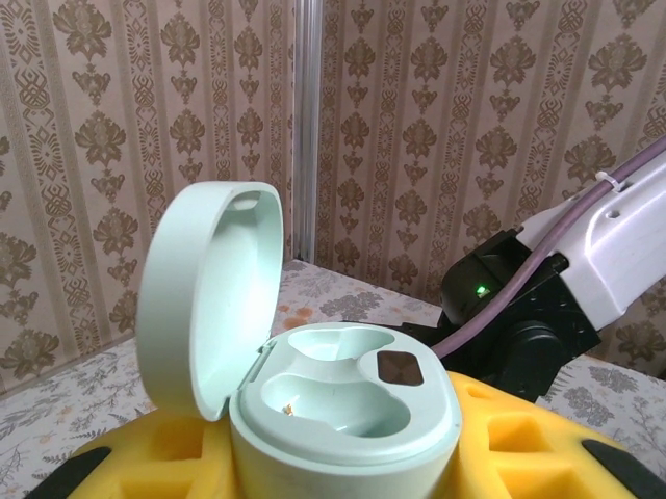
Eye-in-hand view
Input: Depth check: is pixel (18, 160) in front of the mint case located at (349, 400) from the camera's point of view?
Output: no
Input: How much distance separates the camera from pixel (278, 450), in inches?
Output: approximately 2.4 in
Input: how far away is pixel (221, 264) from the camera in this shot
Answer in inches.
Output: approximately 3.3 in
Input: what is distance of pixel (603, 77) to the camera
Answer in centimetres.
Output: approximately 58.1 cm
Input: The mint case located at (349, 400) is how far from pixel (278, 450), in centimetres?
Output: approximately 1.8 cm
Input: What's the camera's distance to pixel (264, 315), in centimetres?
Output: approximately 10.1 cm
